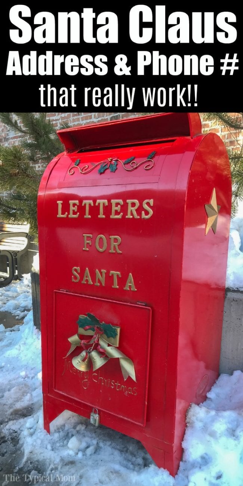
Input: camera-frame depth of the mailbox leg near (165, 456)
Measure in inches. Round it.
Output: 48
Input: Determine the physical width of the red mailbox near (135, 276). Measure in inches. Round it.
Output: 26
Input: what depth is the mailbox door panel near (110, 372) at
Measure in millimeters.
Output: 1297
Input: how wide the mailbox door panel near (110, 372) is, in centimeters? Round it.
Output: 38
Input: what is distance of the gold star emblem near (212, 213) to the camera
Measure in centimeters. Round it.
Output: 127
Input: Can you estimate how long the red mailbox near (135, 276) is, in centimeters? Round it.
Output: 114
